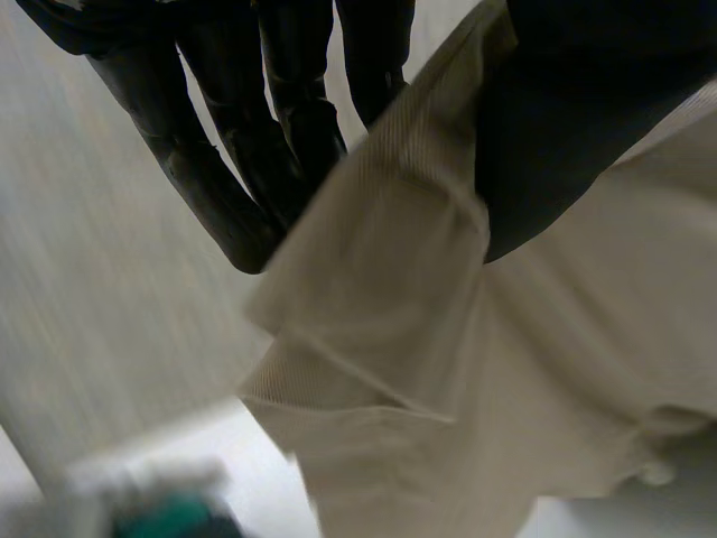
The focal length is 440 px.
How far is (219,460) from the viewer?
545mm

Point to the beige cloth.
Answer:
(448, 371)

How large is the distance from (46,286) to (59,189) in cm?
13.0

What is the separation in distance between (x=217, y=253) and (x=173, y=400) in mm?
236

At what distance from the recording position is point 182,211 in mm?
602

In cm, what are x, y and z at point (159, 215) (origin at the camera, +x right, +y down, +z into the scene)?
(-27.2, -7.8, 59.6)

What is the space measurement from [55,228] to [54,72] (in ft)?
0.63

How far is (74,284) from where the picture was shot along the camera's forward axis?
0.59m

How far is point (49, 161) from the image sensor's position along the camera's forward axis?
1.809ft

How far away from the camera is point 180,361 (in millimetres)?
648

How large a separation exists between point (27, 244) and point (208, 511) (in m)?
0.43

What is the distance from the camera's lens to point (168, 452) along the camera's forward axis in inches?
23.06

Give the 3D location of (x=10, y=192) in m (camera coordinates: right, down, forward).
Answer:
(-0.438, -0.101, 0.547)

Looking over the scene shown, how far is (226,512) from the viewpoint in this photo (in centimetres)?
37.0

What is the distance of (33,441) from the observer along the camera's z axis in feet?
2.02
